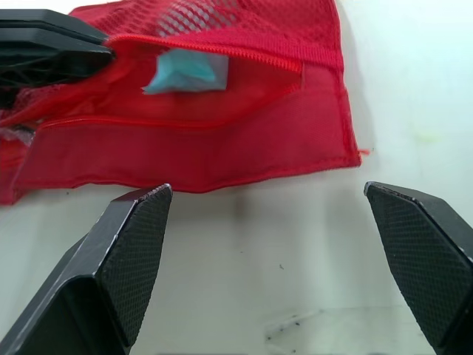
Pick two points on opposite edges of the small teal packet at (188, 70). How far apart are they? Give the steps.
Physical span ≈ 3.5 cm
Opposite edges: (156, 72), (227, 68)
Span in the image = √((227 - 156)² + (72 - 68)²) = 71 px
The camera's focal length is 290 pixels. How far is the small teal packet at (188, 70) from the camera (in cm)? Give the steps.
Depth = focal length · physical span / span in the image = 290 · 3.5 / 71 = 14.3 cm
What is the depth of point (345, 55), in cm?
14.7
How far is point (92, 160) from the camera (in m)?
0.145
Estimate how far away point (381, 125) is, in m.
0.125
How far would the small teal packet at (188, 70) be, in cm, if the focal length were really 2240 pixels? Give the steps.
Depth = focal length · physical span / span in the image = 2240 · 3.5 / 71 = 110.4 cm
